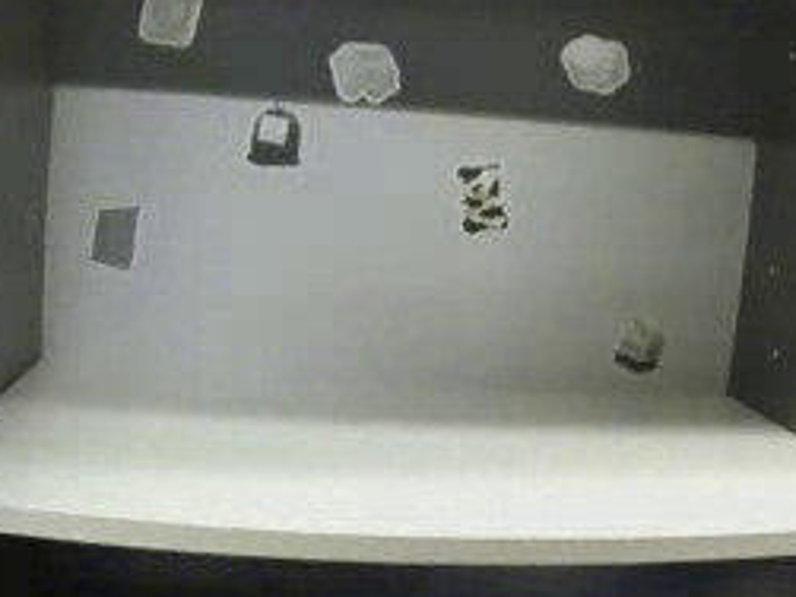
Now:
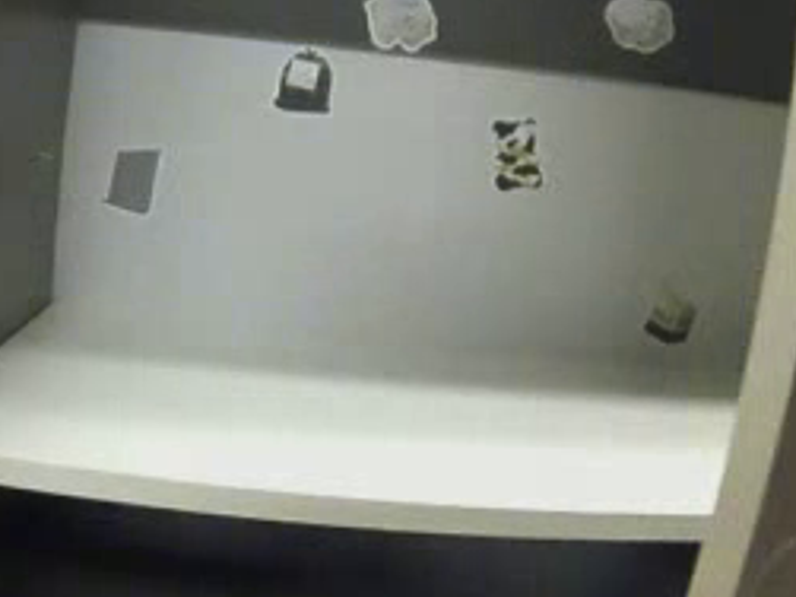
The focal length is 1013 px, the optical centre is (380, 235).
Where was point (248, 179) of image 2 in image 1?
[225, 231]
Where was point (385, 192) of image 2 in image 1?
[357, 239]
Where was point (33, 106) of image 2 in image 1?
[15, 169]
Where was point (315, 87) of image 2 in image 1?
[285, 141]
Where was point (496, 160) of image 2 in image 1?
[462, 204]
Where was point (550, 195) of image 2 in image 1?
[517, 235]
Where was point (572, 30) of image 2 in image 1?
[532, 75]
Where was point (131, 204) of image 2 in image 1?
[114, 260]
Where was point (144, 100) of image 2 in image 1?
[122, 159]
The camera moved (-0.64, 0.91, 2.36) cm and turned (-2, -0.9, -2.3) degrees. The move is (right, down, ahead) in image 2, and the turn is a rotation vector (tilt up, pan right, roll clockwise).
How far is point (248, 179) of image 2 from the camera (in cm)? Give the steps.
Match in image 1: (225, 231)
Lens distortion: too large to triangulate
Depth by eye ≈ 63.3 cm
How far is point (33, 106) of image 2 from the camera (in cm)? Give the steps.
Match in image 1: (15, 169)
Lens distortion: too large to triangulate
Depth by eye ≈ 53.4 cm
